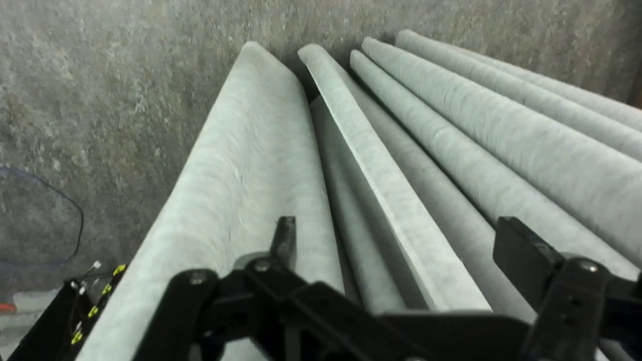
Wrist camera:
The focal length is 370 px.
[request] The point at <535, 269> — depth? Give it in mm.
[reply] 128mm
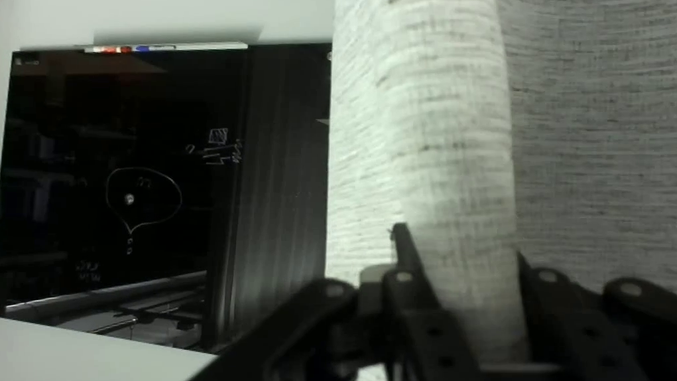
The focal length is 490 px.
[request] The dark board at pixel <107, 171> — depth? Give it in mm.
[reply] 1642mm
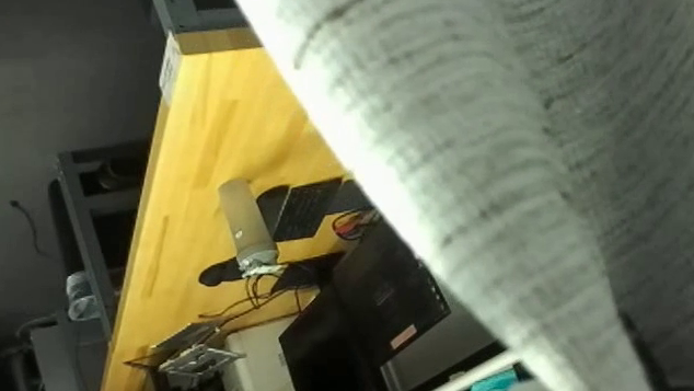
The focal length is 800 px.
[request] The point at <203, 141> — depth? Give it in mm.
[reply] 1776mm
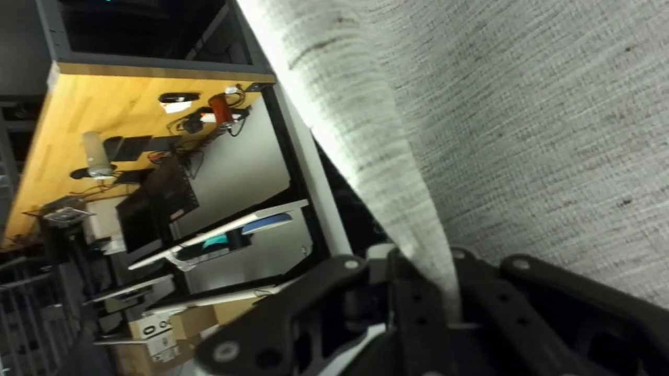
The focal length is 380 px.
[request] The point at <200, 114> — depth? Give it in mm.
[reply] 2022mm
